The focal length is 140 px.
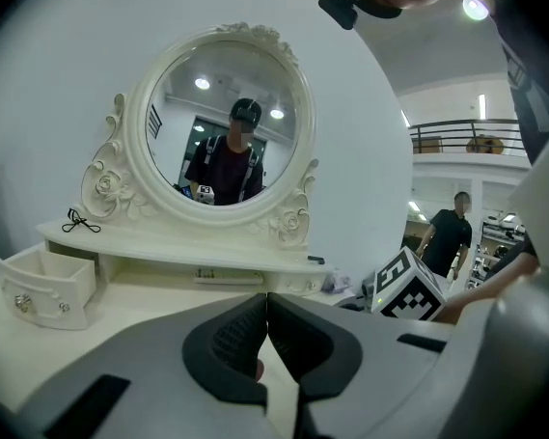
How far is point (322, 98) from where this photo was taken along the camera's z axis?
46.4cm

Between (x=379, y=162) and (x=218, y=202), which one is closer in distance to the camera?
(x=218, y=202)

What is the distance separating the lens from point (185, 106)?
30.5 centimetres

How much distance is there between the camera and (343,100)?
1.712 feet

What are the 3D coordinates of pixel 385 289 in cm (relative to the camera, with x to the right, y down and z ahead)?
(11.9, 7.4, 12.7)

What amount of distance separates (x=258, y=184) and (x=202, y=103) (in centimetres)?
29.3

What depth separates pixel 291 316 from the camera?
7.5cm

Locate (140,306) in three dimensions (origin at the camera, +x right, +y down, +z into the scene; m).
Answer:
(-0.234, 0.152, 0.174)

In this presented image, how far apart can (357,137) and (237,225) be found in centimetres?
67.2

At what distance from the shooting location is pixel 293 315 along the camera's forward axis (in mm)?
74

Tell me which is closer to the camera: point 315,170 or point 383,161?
point 315,170

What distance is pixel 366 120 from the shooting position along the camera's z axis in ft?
2.06

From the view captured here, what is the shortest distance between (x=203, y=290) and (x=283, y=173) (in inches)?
15.74

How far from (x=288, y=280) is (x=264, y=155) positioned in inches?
14.66

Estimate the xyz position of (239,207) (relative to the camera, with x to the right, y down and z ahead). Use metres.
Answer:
(-0.092, -0.031, 0.379)

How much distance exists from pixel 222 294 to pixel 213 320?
288 mm

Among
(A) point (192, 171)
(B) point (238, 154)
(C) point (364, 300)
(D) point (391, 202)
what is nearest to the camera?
(C) point (364, 300)

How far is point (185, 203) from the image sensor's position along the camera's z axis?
312 millimetres

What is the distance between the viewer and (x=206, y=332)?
49 millimetres

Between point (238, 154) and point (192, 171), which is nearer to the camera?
point (192, 171)

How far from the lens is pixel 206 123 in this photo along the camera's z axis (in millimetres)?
347

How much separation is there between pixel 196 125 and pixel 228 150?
11.5 centimetres

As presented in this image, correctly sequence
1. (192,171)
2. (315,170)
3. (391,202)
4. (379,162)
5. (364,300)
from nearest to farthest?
1. (364,300)
2. (192,171)
3. (315,170)
4. (379,162)
5. (391,202)
